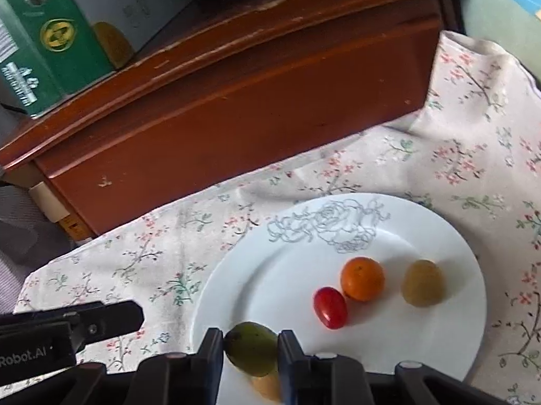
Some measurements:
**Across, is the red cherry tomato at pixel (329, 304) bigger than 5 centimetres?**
No

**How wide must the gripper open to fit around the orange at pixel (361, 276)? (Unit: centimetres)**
2.9 centimetres

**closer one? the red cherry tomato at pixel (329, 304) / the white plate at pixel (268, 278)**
The red cherry tomato

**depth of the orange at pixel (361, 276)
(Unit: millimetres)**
237 millimetres

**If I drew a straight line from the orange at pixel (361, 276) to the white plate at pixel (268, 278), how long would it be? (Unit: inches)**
3.2 inches

